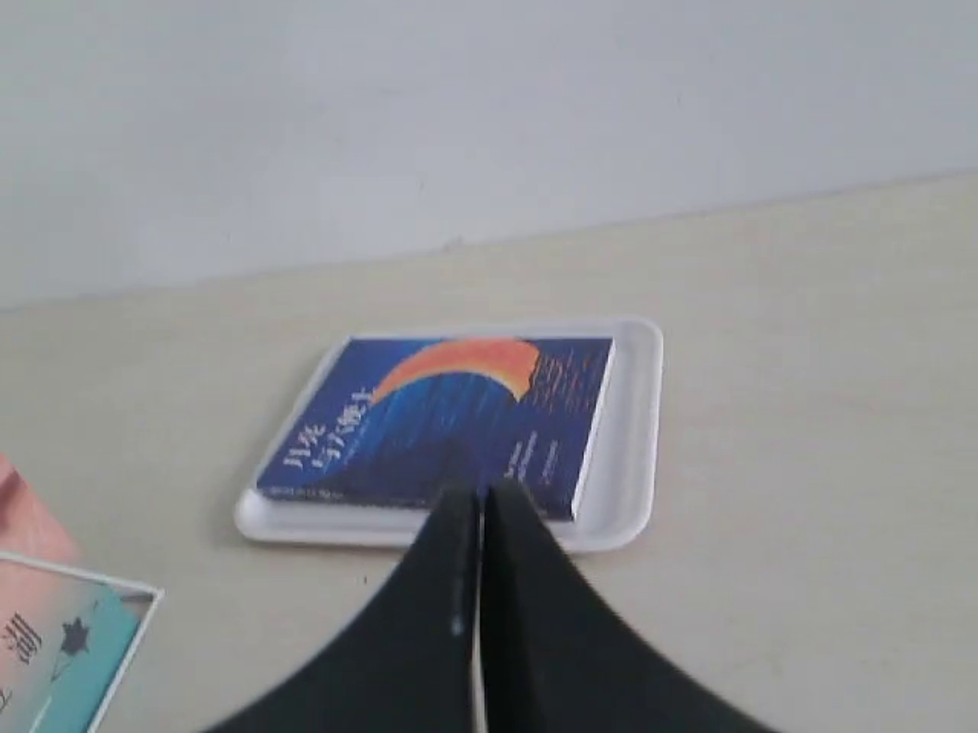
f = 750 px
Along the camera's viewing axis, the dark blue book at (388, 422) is 499 mm out.
